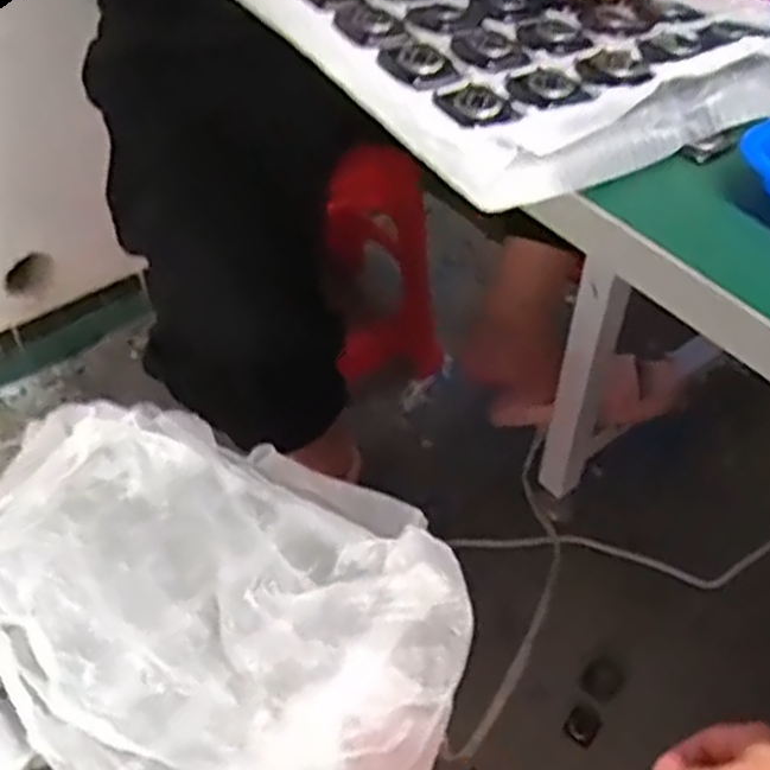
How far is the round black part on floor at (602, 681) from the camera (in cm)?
107.0
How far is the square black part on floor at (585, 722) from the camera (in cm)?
102.7
